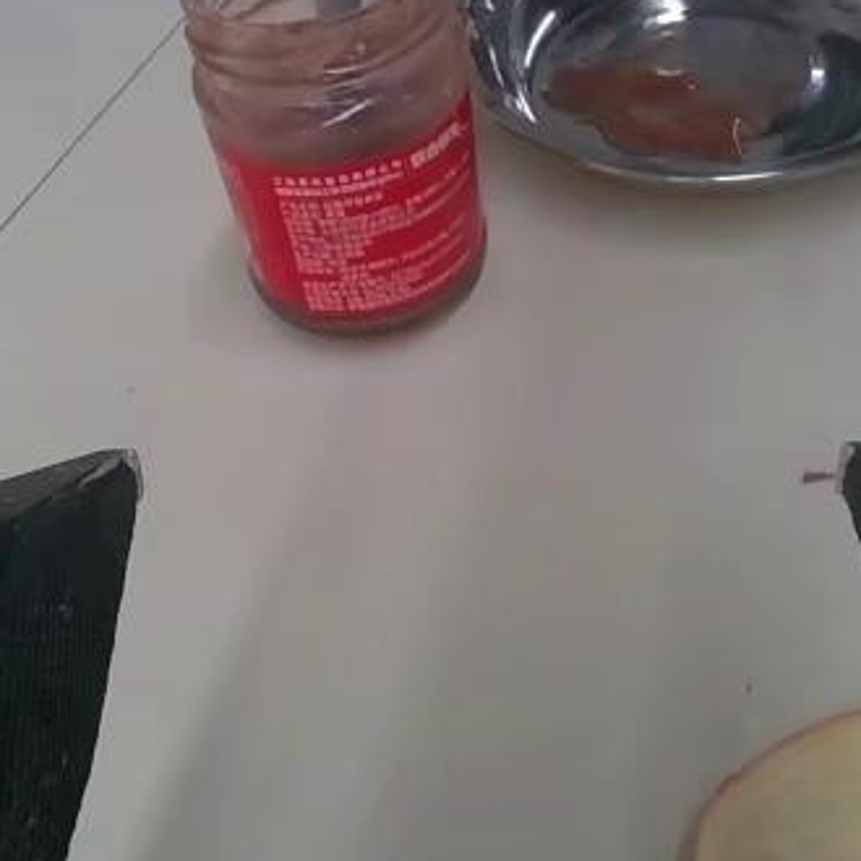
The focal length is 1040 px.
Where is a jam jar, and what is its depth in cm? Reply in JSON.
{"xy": [335, 116], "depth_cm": 19.4}
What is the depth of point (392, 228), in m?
0.216
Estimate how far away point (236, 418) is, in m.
0.235
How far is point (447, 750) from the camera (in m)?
0.179
